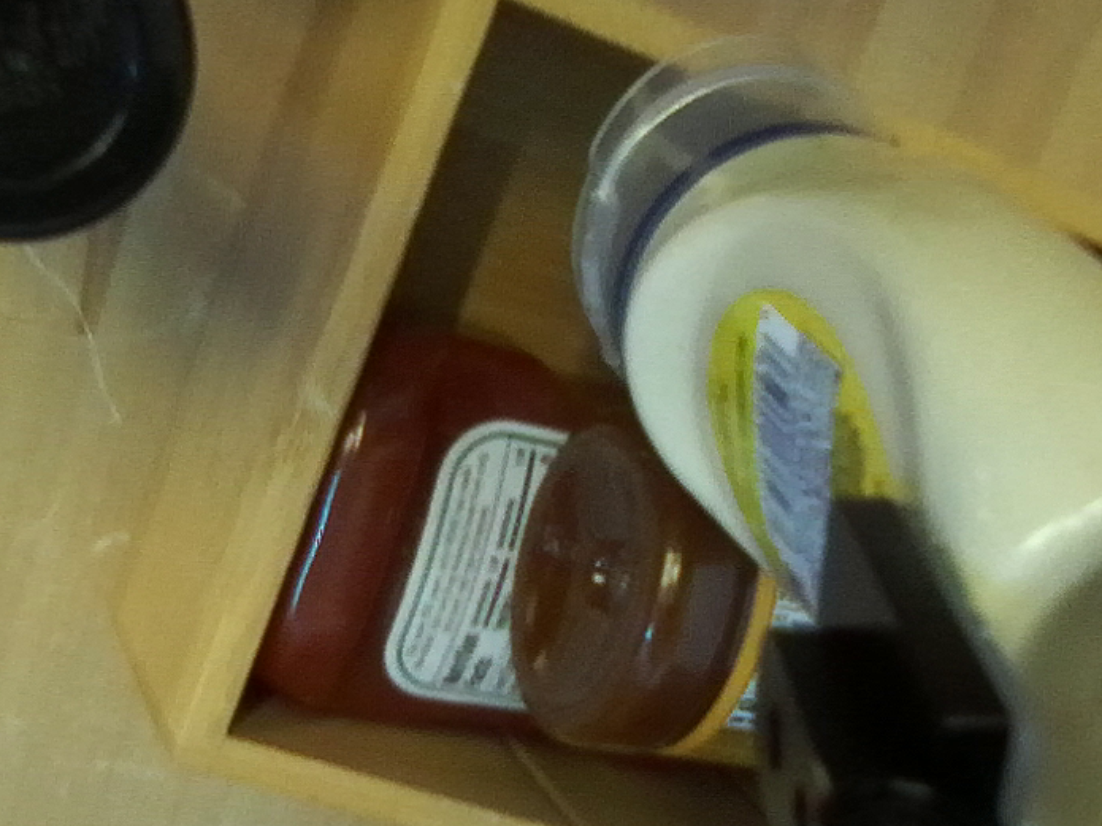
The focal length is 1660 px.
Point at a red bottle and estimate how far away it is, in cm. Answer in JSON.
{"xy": [386, 639], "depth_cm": 29.8}
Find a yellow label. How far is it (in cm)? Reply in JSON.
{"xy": [787, 395], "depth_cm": 19.7}
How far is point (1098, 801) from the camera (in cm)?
15.2
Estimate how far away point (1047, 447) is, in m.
0.15
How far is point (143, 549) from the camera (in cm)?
33.2
